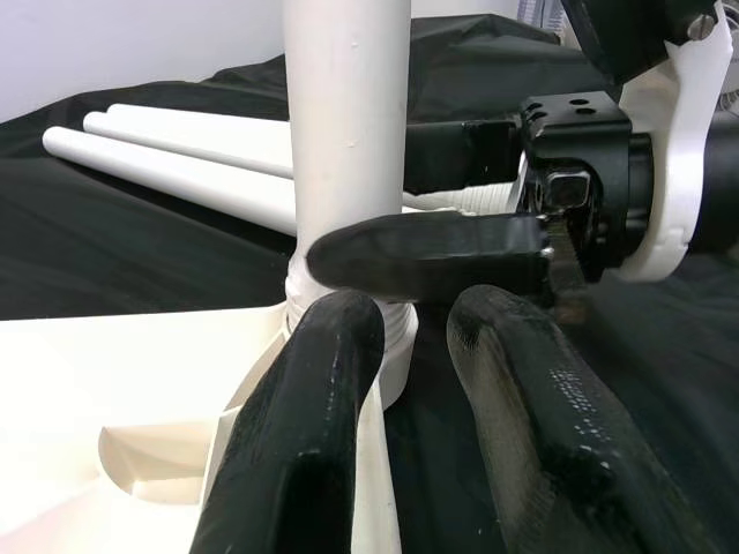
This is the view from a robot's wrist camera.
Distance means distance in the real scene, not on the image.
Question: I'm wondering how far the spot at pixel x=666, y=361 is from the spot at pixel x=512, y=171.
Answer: Roughly 141 mm.

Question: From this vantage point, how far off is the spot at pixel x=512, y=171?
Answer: Roughly 178 mm.

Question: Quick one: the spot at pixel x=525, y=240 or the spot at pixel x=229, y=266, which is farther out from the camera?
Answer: The spot at pixel x=229, y=266.

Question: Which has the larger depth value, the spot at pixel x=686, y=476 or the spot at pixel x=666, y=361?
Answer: The spot at pixel x=666, y=361.

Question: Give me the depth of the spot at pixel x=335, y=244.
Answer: Roughly 140 mm.

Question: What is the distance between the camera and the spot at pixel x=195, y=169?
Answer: Roughly 341 mm.

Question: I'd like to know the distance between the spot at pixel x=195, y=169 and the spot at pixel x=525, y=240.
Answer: Roughly 287 mm.

